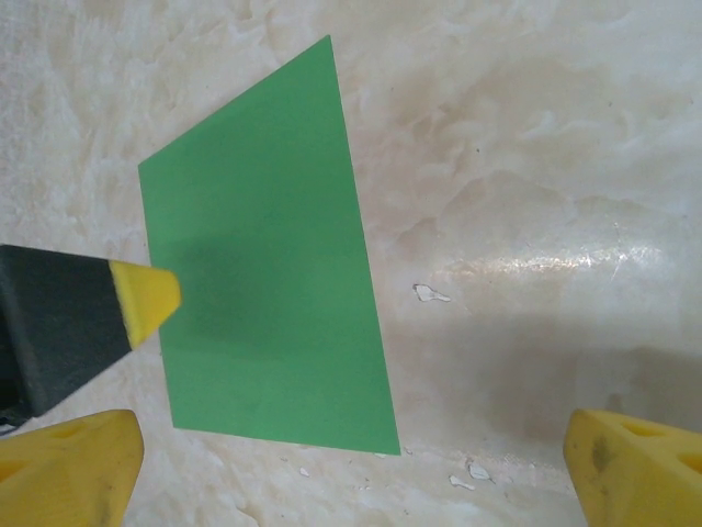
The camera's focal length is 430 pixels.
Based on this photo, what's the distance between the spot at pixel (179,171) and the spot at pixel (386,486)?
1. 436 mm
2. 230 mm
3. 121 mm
2. 230 mm
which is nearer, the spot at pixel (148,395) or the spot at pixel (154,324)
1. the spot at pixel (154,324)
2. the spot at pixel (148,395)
1. the spot at pixel (154,324)
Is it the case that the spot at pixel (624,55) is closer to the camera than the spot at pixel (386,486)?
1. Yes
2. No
1. Yes
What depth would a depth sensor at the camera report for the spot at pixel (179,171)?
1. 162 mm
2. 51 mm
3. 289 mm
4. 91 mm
3. 289 mm
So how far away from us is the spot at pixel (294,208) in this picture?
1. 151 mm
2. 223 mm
2. 223 mm
